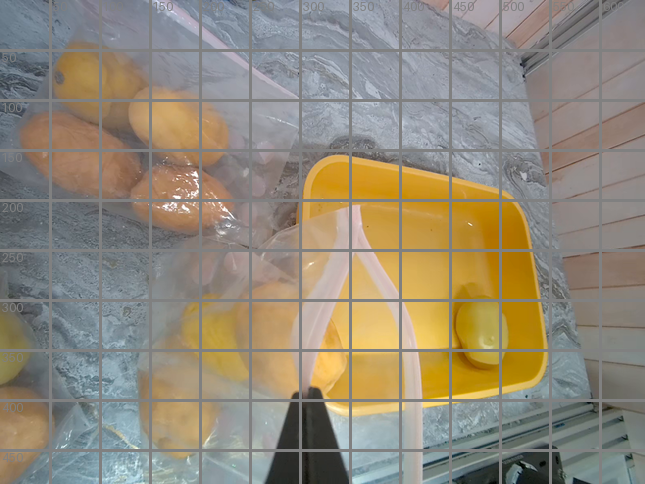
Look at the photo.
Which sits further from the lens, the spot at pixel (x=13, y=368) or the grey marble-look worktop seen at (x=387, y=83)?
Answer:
The grey marble-look worktop seen at (x=387, y=83), by depth.
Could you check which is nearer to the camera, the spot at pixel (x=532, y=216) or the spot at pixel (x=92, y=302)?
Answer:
The spot at pixel (x=92, y=302), I think.
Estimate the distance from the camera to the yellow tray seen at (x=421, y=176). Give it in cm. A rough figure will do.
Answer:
Maybe 35 cm.
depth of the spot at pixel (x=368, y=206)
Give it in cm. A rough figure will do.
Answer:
Approximately 38 cm.
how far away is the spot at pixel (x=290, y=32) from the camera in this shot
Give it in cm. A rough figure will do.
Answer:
Looks like 39 cm.
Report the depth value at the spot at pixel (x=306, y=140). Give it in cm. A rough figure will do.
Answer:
Its depth is about 37 cm.
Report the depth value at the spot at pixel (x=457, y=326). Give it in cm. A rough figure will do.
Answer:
Close to 40 cm.
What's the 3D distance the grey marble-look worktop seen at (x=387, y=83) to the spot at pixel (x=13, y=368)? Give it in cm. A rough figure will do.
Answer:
About 54 cm apart.
